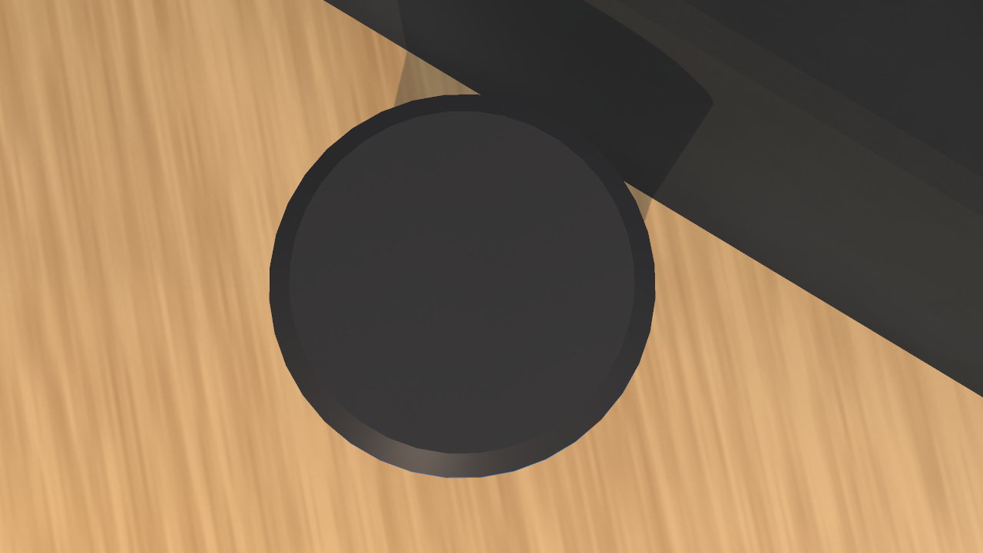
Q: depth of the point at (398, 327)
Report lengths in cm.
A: about 22.9cm
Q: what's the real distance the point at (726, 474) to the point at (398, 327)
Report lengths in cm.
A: about 14.6cm
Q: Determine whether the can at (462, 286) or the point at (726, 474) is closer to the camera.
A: the can at (462, 286)
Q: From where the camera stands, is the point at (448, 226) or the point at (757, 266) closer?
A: the point at (448, 226)
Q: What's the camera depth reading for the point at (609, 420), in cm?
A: about 34.9cm
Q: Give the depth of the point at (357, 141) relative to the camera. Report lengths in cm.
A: about 23.4cm
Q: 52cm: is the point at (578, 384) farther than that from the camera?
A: nope
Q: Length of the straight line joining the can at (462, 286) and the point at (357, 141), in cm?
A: about 3.1cm
